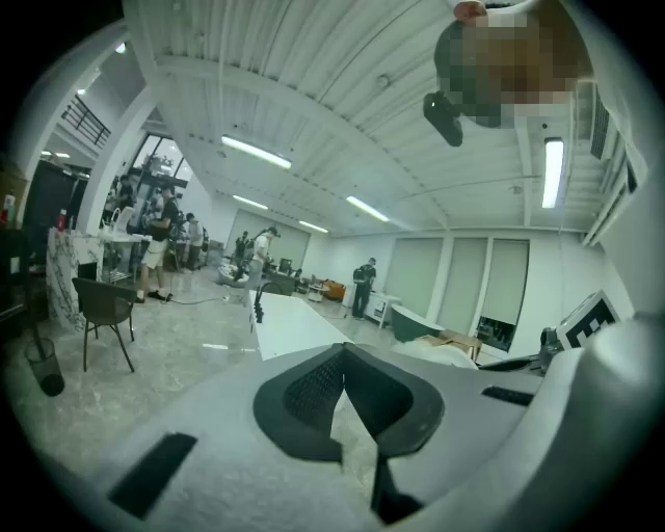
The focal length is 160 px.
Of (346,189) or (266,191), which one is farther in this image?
(266,191)

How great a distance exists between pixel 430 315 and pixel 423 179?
287.8cm

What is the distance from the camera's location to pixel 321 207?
4474 millimetres

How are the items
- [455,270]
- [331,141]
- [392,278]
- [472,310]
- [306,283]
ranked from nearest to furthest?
[331,141] → [472,310] → [455,270] → [392,278] → [306,283]

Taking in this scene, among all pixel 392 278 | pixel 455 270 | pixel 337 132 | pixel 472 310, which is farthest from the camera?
pixel 392 278

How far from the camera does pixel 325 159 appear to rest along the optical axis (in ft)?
7.70

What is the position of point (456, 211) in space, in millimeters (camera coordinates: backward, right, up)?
(-2702, 2484, 1133)

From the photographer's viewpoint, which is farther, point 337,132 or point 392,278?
point 392,278

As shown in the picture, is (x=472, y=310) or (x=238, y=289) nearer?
(x=472, y=310)

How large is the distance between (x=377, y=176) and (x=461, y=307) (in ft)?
10.26

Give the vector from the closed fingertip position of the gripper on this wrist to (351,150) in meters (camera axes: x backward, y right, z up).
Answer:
(-1.897, 0.212, 1.766)

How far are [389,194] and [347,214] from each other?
69.96 inches

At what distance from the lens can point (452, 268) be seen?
3.10 m

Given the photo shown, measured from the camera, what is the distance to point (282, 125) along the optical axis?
169.0 centimetres

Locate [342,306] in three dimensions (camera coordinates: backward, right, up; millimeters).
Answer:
(-5126, 186, -1338)

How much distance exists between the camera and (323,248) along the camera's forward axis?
669.5 centimetres

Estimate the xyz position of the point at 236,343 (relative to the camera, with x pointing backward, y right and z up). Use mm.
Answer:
(-1553, -1179, -913)

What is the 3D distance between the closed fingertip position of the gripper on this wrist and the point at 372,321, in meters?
4.37

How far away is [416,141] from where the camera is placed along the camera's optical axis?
5.054 ft

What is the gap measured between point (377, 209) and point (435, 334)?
3.03m

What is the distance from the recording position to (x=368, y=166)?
7.527 feet

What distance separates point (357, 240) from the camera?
581.7 cm

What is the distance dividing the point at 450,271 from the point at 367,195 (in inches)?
100.18

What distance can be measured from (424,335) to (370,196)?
3026mm

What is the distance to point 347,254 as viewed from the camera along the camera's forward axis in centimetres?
608.0

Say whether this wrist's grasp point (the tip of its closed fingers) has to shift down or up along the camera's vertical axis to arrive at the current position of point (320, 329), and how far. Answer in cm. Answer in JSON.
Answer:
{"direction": "down", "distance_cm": 61.1}

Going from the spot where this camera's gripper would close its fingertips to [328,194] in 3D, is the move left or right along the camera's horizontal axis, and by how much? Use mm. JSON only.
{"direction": "left", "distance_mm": 200}
